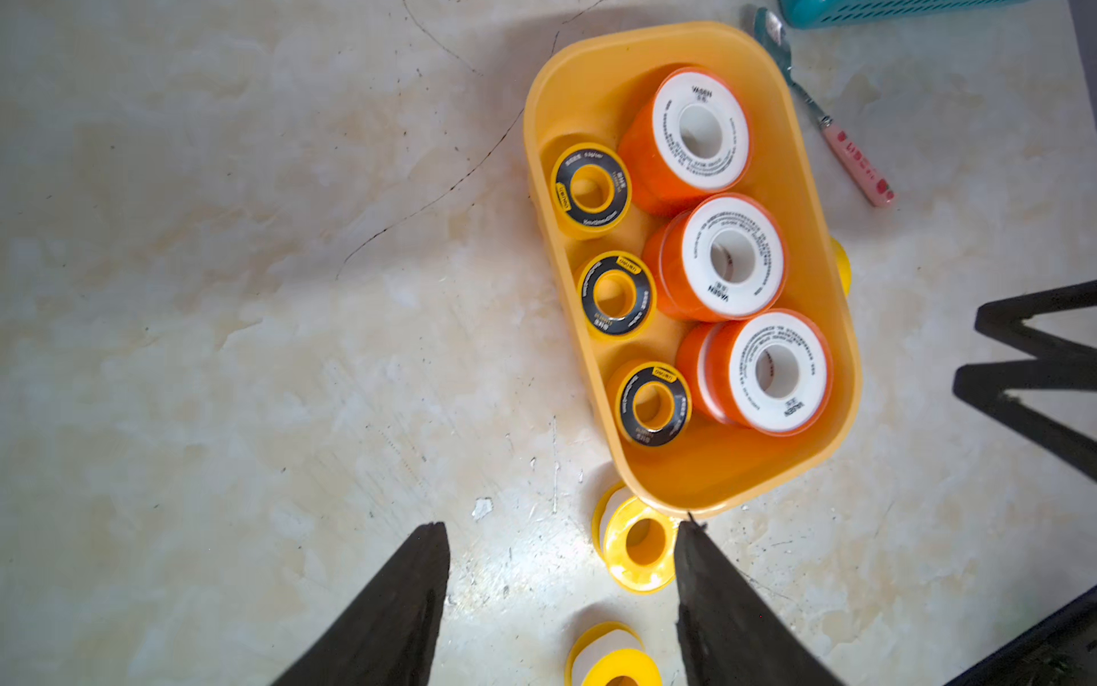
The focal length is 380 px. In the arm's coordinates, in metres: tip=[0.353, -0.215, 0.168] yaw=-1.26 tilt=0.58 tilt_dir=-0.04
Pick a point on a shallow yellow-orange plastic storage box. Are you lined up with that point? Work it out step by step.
Shallow yellow-orange plastic storage box: at (717, 465)
Going straight down, the gripper lands at: (500, 435)
Error right in the image ≈ 0.129 m
Error up in the image ≈ -0.016 m
Image right, in the arm's axes = (cos(yaw), sin(yaw)) = (cos(-1.26), sin(-1.26)) = (0.306, -0.952)
Image up, in the arm's axes = (-sin(yaw), cos(yaw)) = (0.952, 0.306)
Move = error right × image right + error up × image up = 0.129 × (0.306, -0.952) + (-0.016) × (0.952, 0.306) = (0.024, -0.128) m
Goal = tip + move = (0.353, -0.215) + (0.024, -0.128) = (0.377, -0.343) m
Distance to move = √(0.024² + (-0.128)²) = 0.130 m
Lined up (within 0.02 m)? 0.130 ≥ 0.02, so no
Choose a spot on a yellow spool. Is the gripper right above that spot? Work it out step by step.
Yellow spool: at (634, 530)
Going straight down, the gripper lands at: (500, 435)
Error right in the image ≈ 0.086 m
Error up in the image ≈ -0.058 m
Image right, in the arm's axes = (cos(yaw), sin(yaw)) = (cos(-1.26), sin(-1.26)) = (0.306, -0.952)
Image up, in the arm's axes = (-sin(yaw), cos(yaw)) = (0.952, 0.306)
Move = error right × image right + error up × image up = 0.086 × (0.306, -0.952) + (-0.058) × (0.952, 0.306) = (-0.029, -0.100) m
Goal = tip + move = (0.353, -0.215) + (-0.029, -0.100) = (0.324, -0.315) m
Distance to move = √((-0.029)² + (-0.100)²) = 0.104 m
Lined up (within 0.02 m)? 0.104 ≥ 0.02, so no
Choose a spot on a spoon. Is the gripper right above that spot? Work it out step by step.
Spoon: at (767, 32)
Going straight down, the gripper lands at: (500, 435)
Error right in the image ≈ 0.192 m
Error up in the image ≈ 0.269 m
Image right, in the arm's axes = (cos(yaw), sin(yaw)) = (cos(-1.26), sin(-1.26)) = (0.306, -0.952)
Image up, in the arm's axes = (-sin(yaw), cos(yaw)) = (0.952, 0.306)
Move = error right × image right + error up × image up = 0.192 × (0.306, -0.952) + 0.269 × (0.952, 0.306) = (0.315, -0.100) m
Goal = tip + move = (0.353, -0.215) + (0.315, -0.100) = (0.668, -0.315) m
Distance to move = √(0.315² + (-0.100)²) = 0.330 m
Lined up (within 0.02 m)? 0.330 ≥ 0.02, so no
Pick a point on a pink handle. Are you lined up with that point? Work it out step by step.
Pink handle: at (877, 191)
Going straight down, the gripper lands at: (500, 435)
Error right in the image ≈ 0.290 m
Error up in the image ≈ 0.166 m
Image right, in the arm's axes = (cos(yaw), sin(yaw)) = (cos(-1.26), sin(-1.26)) = (0.306, -0.952)
Image up, in the arm's axes = (-sin(yaw), cos(yaw)) = (0.952, 0.306)
Move = error right × image right + error up × image up = 0.290 × (0.306, -0.952) + 0.166 × (0.952, 0.306) = (0.247, -0.225) m
Goal = tip + move = (0.353, -0.215) + (0.247, -0.225) = (0.600, -0.440) m
Distance to move = √(0.247² + (-0.225)²) = 0.334 m
Lined up (within 0.02 m)? 0.334 ≥ 0.02, so no
